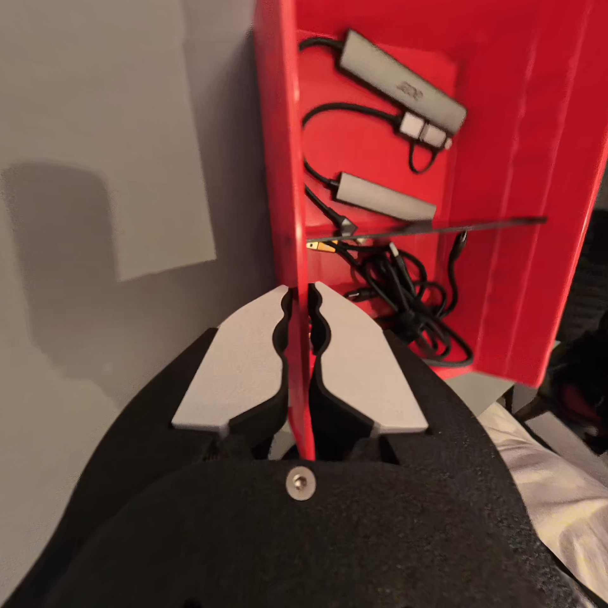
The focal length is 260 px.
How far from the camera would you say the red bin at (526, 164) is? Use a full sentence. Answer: Along the camera's viewing axis, the red bin at (526, 164) is 0.198 meters out.
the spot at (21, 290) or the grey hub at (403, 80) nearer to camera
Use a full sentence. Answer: Comparing the spot at (21, 290) with the grey hub at (403, 80), the nearer to the camera is the spot at (21, 290).
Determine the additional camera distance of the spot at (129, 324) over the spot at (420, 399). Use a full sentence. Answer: The front-to-back separation from the spot at (420, 399) back to the spot at (129, 324) is 0.118 meters.
